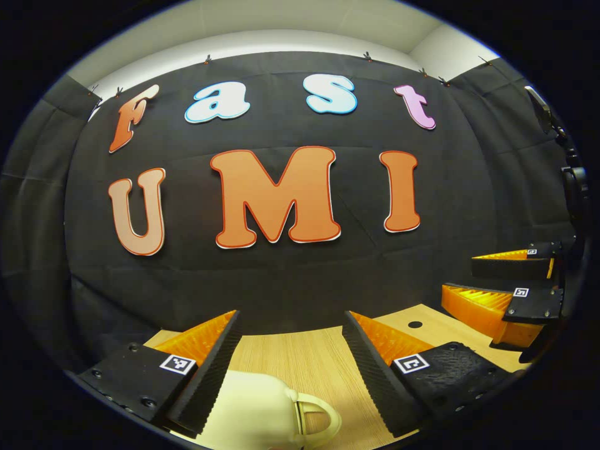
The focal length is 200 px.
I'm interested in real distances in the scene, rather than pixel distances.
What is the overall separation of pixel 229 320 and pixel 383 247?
0.58m

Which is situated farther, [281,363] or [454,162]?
[454,162]

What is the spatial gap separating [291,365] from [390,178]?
0.71 meters

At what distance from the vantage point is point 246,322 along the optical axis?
1.898 ft

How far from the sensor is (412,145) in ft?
1.97

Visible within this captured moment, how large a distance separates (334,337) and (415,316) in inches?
12.80

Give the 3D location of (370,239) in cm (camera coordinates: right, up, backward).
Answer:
(21.7, -4.8, -58.9)

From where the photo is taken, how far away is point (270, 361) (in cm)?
45.4

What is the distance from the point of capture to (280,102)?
54.0cm

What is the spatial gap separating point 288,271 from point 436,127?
2.977ft

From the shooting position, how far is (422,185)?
2.017 feet

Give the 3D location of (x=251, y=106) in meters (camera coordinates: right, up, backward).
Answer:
(-0.152, 0.438, -0.530)

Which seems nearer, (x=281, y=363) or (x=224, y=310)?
(x=281, y=363)

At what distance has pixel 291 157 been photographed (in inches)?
20.87

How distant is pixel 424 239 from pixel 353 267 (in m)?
0.30

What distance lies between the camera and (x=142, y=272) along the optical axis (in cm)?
52.2

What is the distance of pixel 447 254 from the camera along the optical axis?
0.64 m

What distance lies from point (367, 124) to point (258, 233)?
537 millimetres

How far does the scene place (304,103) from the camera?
544 mm

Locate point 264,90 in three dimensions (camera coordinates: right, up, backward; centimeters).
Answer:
(-11.7, 52.9, -53.5)
